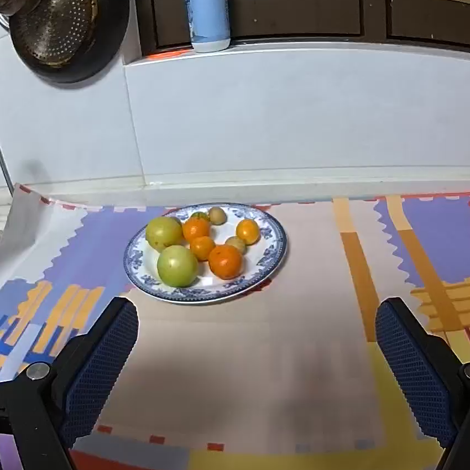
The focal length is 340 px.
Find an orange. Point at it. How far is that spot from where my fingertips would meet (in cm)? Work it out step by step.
Where the fingertips would meet: pixel (259, 298), depth ~ 12.9 cm
Orange: pixel (225, 261), depth ~ 39.0 cm
Ahead = object depth - fingertip depth = 39.0 - 12.9 = 26.1 cm
Right of the fingertips ~ -3.7 cm
Down from the fingertips ~ 3.0 cm
Straight-line distance = sqrt(ahead**2 + right**2 + down**2) = sqrt(26.1**2 + (-3.7)**2 + 3.0**2) = 26.5 cm
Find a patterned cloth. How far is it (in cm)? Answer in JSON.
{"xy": [256, 416], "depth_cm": 24.6}
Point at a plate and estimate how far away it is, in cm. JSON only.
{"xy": [262, 259], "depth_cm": 42.3}
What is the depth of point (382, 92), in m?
0.460
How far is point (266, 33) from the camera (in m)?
0.491
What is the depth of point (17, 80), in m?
0.468
